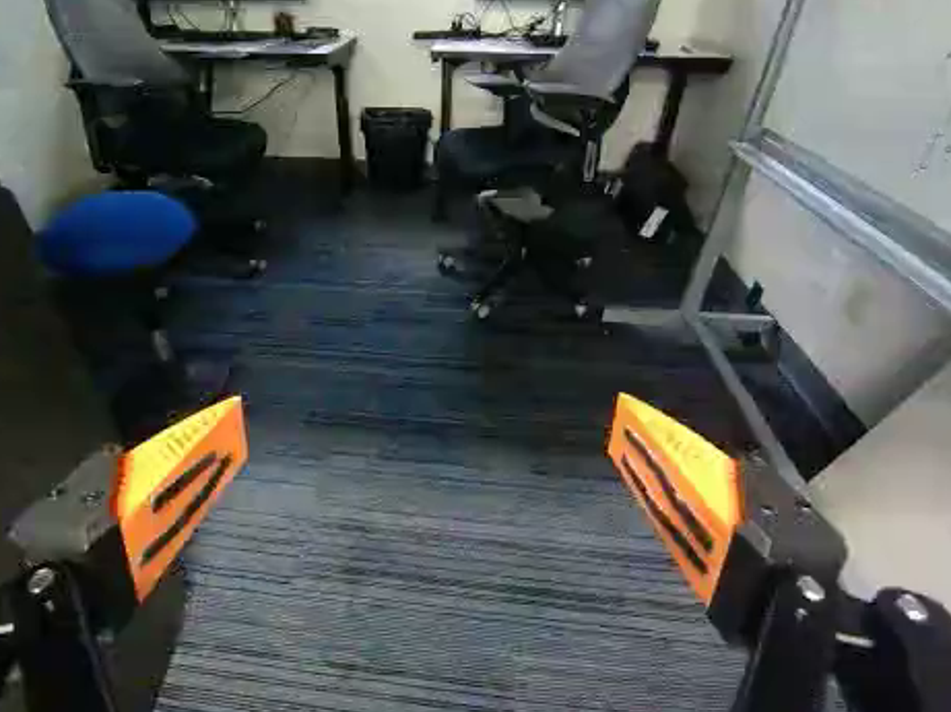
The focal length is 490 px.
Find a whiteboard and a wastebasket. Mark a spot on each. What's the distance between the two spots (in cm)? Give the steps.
Whiteboard: pixel (919, 81), depth ≈ 79.8 cm
Wastebasket: pixel (395, 133), depth ≈ 260.0 cm
Offset across the image ≈ 107.9 cm
Depth offset = 260.0 - 79.8 = 180.2 cm
Distance = sqrt(offset across the image^2 + depth offset^2) = sqrt(107.9^2 + 180.2^2) = 210.0 cm
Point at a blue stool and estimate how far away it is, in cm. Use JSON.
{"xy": [112, 244], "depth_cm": 103.9}
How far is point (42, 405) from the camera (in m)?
0.613
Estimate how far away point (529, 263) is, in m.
2.040
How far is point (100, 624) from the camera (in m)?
0.115
